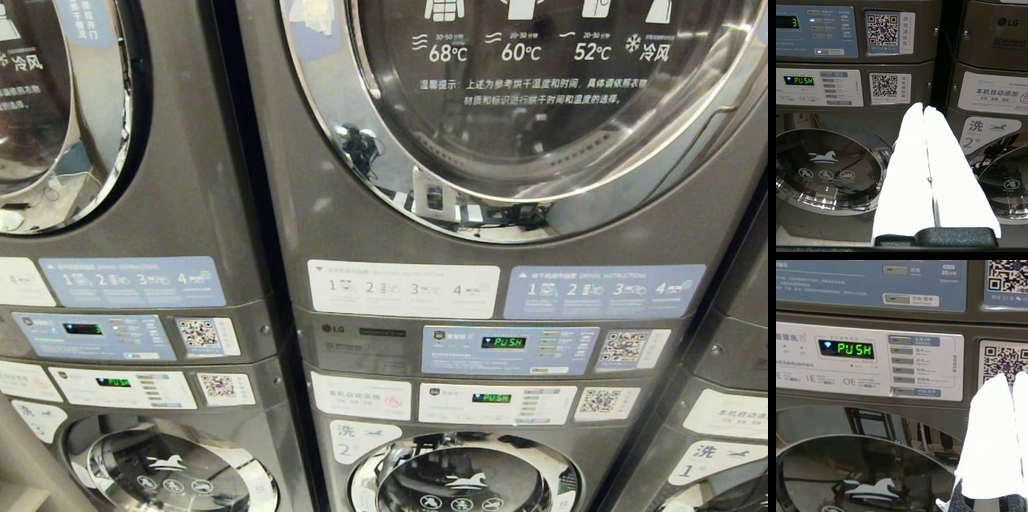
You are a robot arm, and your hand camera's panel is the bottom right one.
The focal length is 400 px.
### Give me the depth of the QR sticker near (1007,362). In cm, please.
51 cm

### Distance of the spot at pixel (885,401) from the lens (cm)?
58 cm

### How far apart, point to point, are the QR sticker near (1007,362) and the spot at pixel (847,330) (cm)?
20 cm

